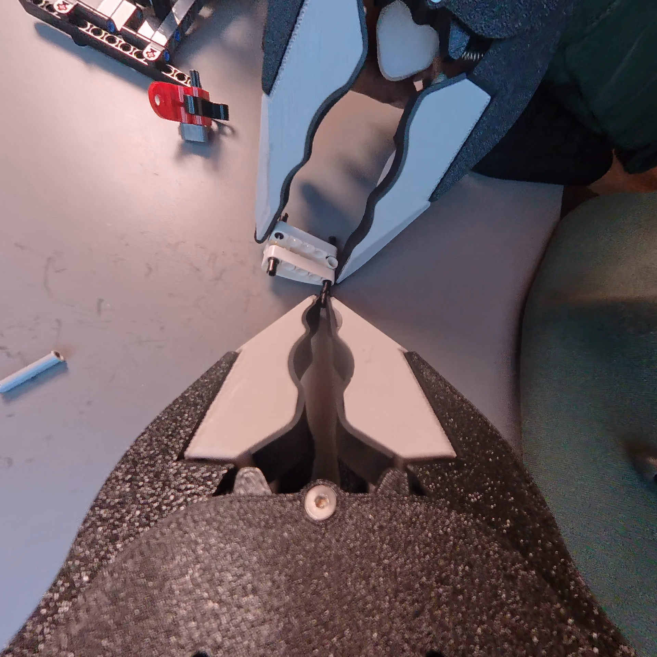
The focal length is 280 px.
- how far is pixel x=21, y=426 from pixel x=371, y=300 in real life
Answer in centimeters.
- Just about 17.5 centimeters.
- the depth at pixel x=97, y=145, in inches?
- Pixel x=97, y=145 sits about 6.0 inches away.
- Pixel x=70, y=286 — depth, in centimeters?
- Roughly 13.3 centimeters from the viewpoint.
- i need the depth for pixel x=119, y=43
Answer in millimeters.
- The depth is 157 millimeters.
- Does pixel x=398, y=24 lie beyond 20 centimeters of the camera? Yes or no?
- no
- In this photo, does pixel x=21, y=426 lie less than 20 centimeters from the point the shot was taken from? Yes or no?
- yes
